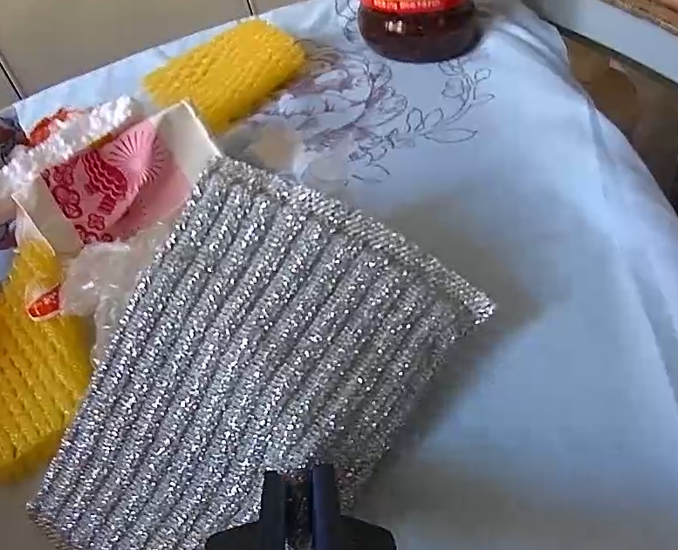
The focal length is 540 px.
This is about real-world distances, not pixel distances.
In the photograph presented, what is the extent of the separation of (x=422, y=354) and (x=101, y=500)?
0.310ft

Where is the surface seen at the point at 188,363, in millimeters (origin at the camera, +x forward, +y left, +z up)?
(132, 38, -22)

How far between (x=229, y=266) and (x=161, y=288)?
0.019 m

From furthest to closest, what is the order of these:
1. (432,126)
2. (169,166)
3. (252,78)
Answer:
(252,78), (432,126), (169,166)

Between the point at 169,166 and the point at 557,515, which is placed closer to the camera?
the point at 557,515

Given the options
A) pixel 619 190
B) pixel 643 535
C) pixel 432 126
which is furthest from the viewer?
pixel 432 126

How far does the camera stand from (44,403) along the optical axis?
0.472 ft

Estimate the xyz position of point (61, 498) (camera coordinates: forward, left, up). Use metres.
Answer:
(0.128, 0.078, -0.062)

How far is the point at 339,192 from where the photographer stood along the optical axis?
0.215 metres

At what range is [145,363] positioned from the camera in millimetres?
133

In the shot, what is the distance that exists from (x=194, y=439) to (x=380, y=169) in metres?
0.137

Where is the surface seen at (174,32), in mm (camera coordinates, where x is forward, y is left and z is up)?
(779, 254, 399)

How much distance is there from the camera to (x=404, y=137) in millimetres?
233

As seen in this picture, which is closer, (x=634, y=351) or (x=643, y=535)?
(x=643, y=535)

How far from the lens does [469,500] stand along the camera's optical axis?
0.125m

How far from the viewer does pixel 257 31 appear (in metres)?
0.275

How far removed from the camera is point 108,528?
0.123m

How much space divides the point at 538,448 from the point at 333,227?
0.261ft

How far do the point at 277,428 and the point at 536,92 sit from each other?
19.3 cm

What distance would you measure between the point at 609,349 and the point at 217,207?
0.393 ft

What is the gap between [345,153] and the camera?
232 mm

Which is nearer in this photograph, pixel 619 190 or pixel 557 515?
pixel 557 515

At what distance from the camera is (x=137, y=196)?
20.0 cm
